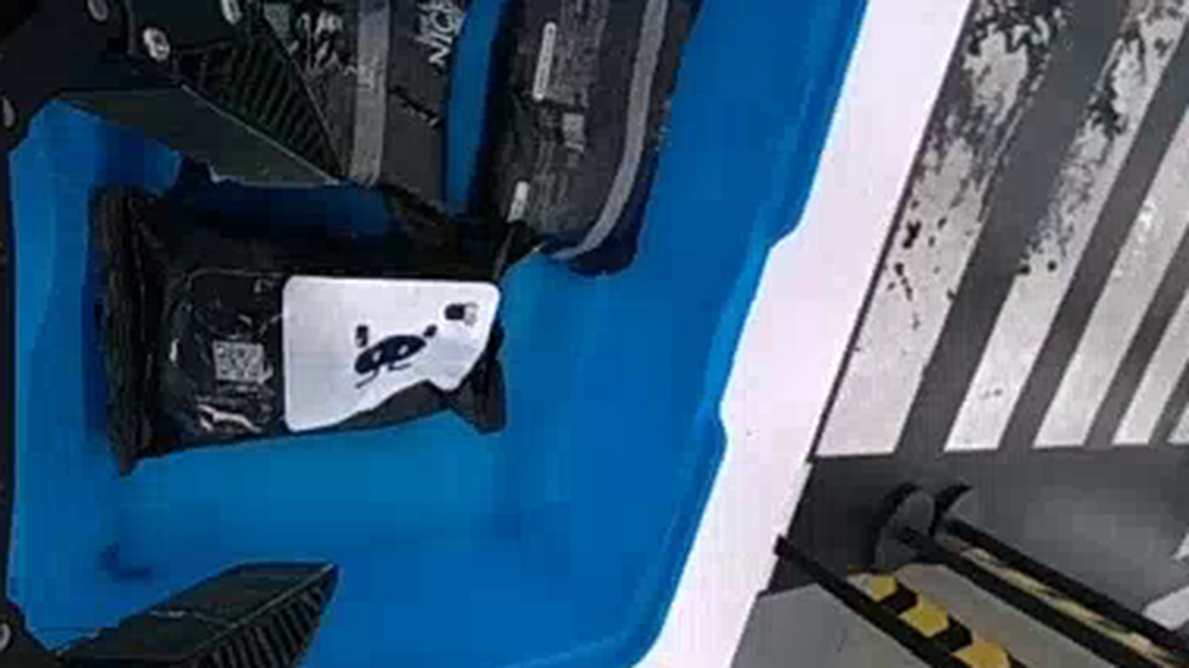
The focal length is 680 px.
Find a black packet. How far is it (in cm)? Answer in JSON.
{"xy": [585, 51], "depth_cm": 22.9}
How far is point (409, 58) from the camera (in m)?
0.187
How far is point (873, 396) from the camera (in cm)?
194.1
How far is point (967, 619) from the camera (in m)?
2.180
